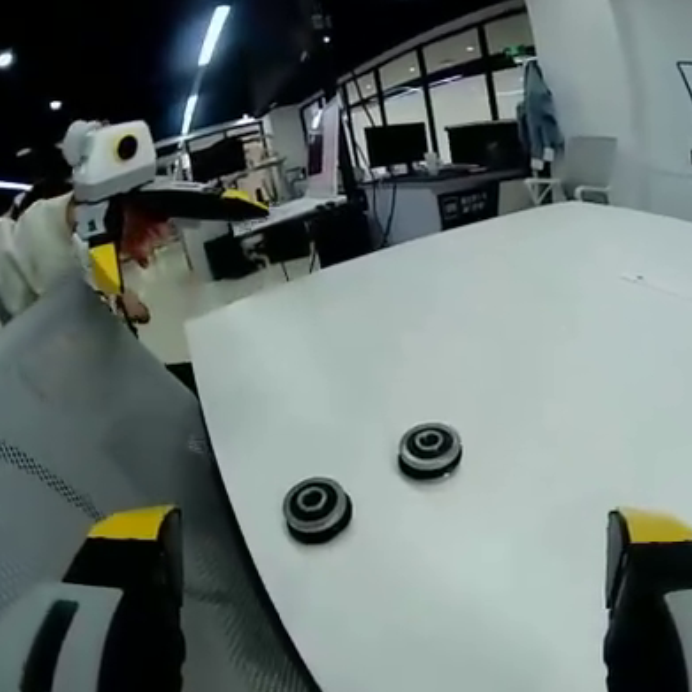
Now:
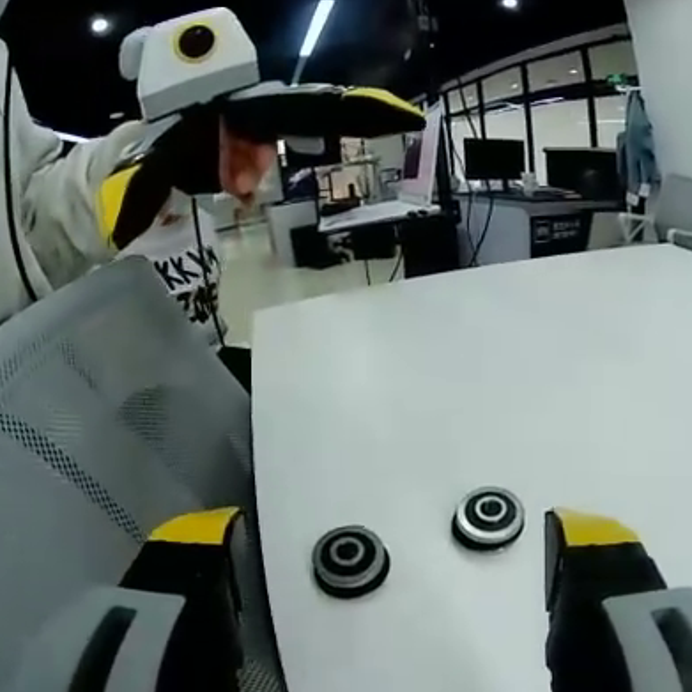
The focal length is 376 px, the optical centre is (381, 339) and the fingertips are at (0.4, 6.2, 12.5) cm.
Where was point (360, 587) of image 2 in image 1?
[330, 528]
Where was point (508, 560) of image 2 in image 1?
[454, 483]
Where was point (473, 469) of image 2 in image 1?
[409, 414]
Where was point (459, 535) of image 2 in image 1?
[405, 468]
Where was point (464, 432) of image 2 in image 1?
[396, 385]
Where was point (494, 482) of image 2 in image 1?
[430, 419]
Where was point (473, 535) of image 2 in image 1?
[418, 465]
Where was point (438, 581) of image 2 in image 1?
[396, 513]
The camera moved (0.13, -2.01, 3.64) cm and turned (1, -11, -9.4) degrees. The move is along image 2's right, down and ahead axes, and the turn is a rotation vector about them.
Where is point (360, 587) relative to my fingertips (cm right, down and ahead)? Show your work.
Match in image 1: (330, 528)
Lens distortion: too large to triangulate
Depth: about 17.0 cm
Right of the camera: about -1.1 cm
Down from the camera: about 13.3 cm
From the fingertips = (right, down, depth) - fingertips = (-1.1, 13.3, 17.0) - (0.4, 6.2, 12.5) = (-1.5, 7.1, 4.5) cm
Between the fingers? no
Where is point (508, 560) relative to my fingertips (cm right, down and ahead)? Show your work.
Match in image 1: (454, 483)
Lens distortion: too large to triangulate
Depth: about 18.4 cm
Right of the camera: about 7.5 cm
Down from the camera: about 13.0 cm
From the fingertips = (right, down, depth) - fingertips = (7.5, 13.0, 18.4) - (0.4, 6.2, 12.5) = (7.1, 6.8, 5.9) cm
Between the fingers? no
